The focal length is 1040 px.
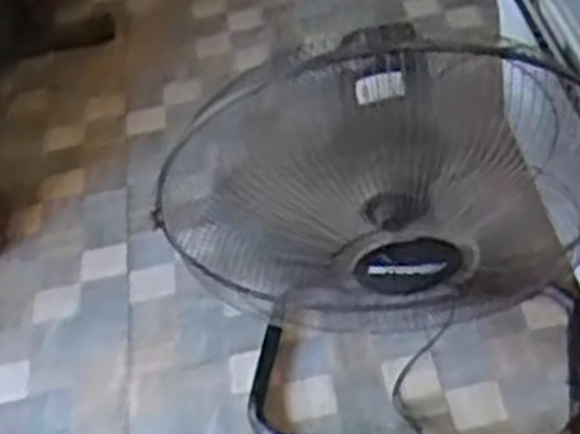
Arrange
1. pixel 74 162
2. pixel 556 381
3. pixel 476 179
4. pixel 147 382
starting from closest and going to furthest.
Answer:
pixel 476 179 < pixel 556 381 < pixel 147 382 < pixel 74 162

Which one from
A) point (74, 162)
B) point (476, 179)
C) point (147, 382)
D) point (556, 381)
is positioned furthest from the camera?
point (74, 162)

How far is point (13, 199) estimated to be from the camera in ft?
5.495

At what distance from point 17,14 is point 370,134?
1.076m

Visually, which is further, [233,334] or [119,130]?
[119,130]

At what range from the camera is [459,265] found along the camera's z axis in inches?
41.67

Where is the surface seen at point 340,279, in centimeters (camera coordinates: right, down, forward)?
(5.5, 6.7, 111.2)

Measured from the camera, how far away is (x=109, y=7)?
204.6 cm

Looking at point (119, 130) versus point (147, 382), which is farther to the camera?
point (119, 130)

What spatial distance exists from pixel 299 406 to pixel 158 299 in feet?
1.012

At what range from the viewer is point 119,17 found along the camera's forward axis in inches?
80.19

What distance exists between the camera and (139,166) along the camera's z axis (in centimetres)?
165.1

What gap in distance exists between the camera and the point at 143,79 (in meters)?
1.903

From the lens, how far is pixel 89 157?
1826mm

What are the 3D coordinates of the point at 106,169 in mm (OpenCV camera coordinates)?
(-310, -80, 1821)

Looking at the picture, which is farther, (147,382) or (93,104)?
(93,104)

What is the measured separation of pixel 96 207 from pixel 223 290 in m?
0.540

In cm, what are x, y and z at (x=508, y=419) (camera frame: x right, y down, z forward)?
(27.0, 25.1, 126.3)

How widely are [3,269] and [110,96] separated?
0.430 metres

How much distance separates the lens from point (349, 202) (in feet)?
3.661

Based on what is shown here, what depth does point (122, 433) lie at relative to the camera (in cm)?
136.9

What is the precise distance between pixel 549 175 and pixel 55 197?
872mm

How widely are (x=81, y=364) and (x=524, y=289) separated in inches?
24.25
